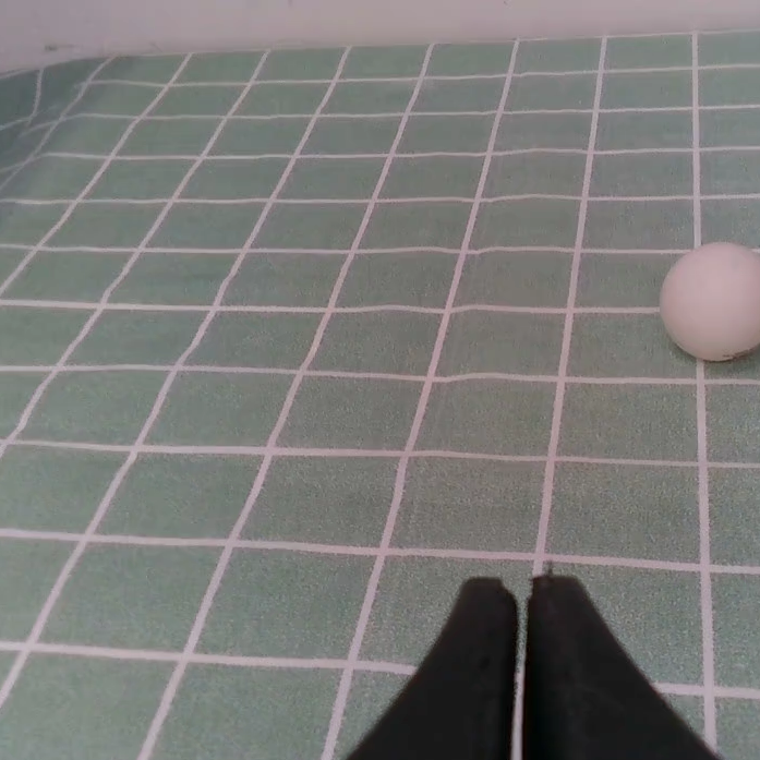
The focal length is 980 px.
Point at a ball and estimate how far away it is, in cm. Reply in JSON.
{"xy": [720, 290], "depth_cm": 32.5}
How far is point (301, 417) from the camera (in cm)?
33.9
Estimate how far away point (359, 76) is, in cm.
53.0
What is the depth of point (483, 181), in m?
0.44
